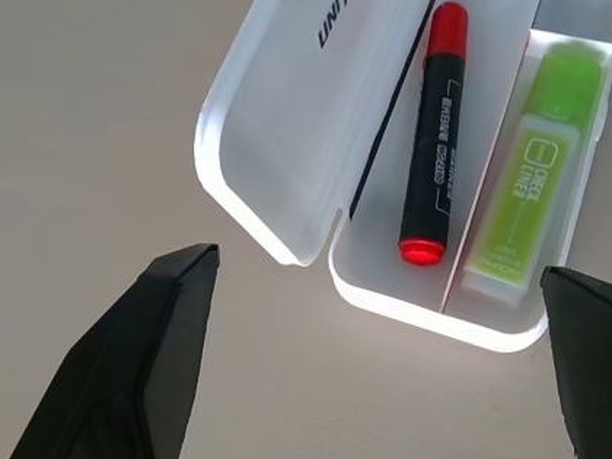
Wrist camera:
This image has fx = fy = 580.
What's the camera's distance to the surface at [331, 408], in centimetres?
21.1 cm.
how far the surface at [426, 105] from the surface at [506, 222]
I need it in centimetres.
6.0 cm.
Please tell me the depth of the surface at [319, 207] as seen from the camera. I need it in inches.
8.4 in.
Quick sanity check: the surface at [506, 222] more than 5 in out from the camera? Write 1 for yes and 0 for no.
1
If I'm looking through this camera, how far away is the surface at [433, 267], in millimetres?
218 mm.
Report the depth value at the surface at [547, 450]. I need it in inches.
7.5 in.
